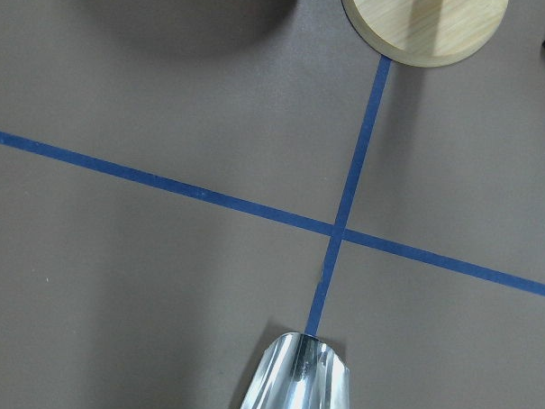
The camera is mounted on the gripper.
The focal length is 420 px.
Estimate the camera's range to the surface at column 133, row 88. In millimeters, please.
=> 348
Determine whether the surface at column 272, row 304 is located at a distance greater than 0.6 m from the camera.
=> no
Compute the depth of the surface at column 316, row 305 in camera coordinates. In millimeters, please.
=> 352
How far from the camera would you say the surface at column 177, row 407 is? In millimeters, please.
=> 341
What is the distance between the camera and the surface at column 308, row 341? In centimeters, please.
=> 34.2
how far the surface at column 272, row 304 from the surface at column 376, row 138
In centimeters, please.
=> 16.8
